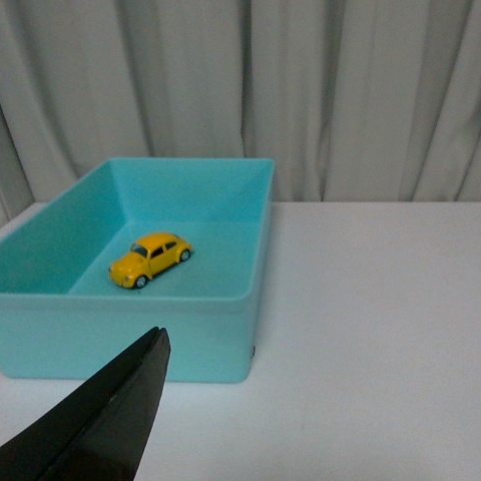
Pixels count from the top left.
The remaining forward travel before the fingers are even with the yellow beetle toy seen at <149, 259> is 32 cm.
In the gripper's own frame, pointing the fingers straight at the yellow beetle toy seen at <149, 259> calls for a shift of 17 cm to the left and 18 cm down.
